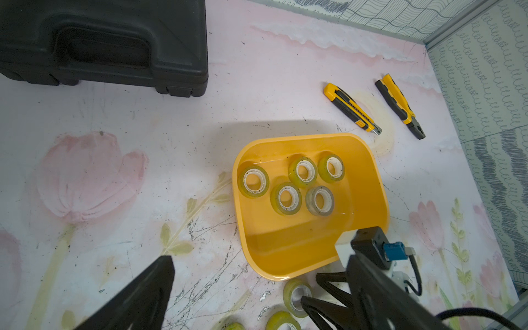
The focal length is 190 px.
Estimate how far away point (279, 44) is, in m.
0.39
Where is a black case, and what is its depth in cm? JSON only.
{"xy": [138, 43], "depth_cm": 23.5}
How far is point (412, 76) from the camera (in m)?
0.53
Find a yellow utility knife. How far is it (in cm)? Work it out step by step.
Position in the image: (341, 100)
Edges: (326, 85), (379, 134)
Apparent size = √((379 − 326)² + (134 − 85)²) = 72 px
Real size ≈ 15.4 cm
Distance = focal length × real size ÷ apparent size = 190 × 15.4 ÷ 72 = 40.6 cm
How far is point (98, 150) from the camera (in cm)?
23.9
